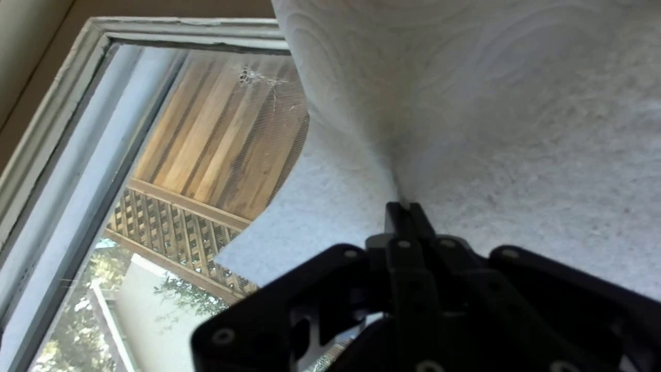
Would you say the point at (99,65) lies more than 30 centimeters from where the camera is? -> yes
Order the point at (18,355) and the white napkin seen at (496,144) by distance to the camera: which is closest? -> The white napkin seen at (496,144) sits closer.
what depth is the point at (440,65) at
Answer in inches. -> Approximately 6.4 inches.
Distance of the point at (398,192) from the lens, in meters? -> I'd say 0.175 meters.
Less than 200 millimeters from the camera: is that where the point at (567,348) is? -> yes
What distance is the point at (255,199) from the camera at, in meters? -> It's about 2.036 meters away.
